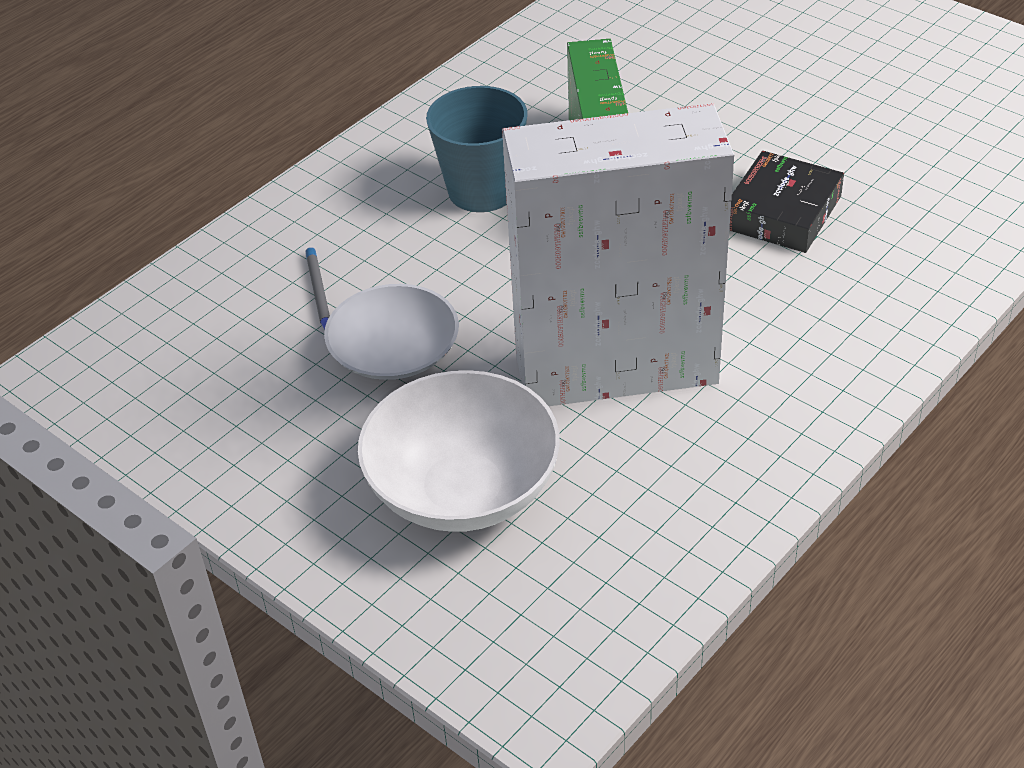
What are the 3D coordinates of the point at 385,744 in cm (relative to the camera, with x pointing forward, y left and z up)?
(208.7, 16.8, -47.9)

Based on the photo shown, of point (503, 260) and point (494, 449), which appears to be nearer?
point (494, 449)

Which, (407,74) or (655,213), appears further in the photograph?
(407,74)

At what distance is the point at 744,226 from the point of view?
1349 millimetres

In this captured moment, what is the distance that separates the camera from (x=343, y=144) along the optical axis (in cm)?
147.5

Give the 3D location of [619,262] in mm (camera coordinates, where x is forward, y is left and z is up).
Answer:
(1127, -77, 87)

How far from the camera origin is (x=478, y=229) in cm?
137.8

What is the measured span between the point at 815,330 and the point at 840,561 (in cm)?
106.7

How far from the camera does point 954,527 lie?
7.551 ft

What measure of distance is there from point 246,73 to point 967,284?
7.224 ft

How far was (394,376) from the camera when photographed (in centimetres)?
122.1

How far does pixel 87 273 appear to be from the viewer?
2797 mm

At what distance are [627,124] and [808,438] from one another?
0.912 feet

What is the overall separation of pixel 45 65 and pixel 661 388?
2.42 meters

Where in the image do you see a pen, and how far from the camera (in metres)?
(317,286), 1.321 metres

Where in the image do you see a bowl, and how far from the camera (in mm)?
[391, 331], 1285 mm

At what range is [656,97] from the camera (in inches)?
59.27

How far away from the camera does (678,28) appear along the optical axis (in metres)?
1.59

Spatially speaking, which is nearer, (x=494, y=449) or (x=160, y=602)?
(x=160, y=602)
